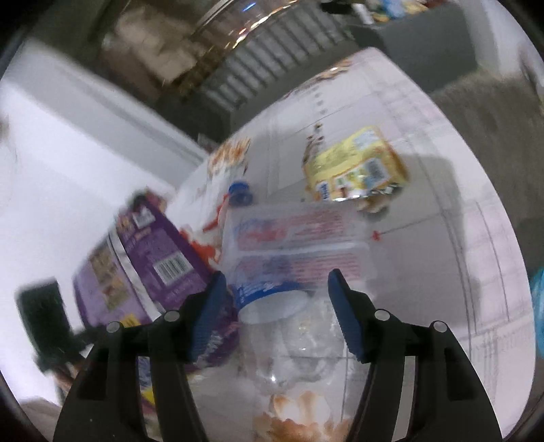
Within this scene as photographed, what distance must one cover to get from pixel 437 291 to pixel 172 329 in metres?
0.19

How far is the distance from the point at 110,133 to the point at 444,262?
4.405ft

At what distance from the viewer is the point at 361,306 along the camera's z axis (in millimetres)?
84

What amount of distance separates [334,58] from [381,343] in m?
2.15

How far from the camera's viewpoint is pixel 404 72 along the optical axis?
2.104 ft

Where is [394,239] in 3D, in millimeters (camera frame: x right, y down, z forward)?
(118, 17, 188)

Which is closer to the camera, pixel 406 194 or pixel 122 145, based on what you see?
pixel 406 194

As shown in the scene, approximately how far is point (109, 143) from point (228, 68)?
5.515 feet

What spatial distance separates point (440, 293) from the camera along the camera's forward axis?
0.13m

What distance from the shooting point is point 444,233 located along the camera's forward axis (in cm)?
15.3

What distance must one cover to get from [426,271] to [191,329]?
7.41 inches

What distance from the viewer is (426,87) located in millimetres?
679

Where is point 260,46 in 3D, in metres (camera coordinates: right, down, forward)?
(-0.177, -1.844, 1.597)

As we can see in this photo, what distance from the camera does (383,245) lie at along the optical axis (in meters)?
0.19

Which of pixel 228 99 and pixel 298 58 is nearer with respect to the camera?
pixel 298 58

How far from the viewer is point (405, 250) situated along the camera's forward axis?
0.18m

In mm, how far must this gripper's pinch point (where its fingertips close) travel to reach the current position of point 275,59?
2417

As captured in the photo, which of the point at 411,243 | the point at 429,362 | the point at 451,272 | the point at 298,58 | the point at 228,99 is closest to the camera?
the point at 429,362

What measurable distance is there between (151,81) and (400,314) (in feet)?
6.02

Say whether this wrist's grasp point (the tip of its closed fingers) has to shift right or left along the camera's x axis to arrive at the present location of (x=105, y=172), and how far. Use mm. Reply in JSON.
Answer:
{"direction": "left", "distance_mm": 1000}

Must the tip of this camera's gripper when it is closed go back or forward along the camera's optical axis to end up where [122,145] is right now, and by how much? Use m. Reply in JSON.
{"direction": "forward", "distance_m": 0.729}

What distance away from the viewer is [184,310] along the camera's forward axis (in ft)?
0.26

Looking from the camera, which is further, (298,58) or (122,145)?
(298,58)

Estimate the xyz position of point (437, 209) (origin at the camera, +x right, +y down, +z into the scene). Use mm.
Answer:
(162, -14, 167)

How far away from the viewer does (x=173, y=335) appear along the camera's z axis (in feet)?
0.21

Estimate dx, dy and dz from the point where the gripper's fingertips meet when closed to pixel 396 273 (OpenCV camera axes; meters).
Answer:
(0.112, 0.011, 0.042)

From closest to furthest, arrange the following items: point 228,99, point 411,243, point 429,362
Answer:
1. point 429,362
2. point 411,243
3. point 228,99
